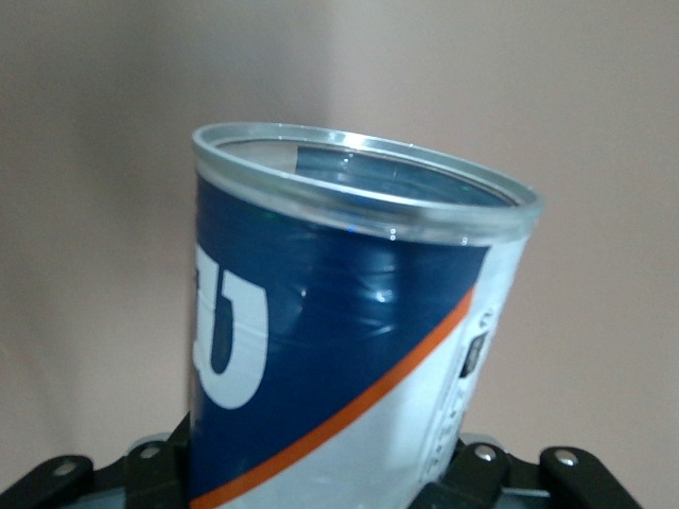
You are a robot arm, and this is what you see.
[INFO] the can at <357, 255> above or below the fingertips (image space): above
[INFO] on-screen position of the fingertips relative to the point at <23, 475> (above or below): above
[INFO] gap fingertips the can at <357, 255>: 9 cm
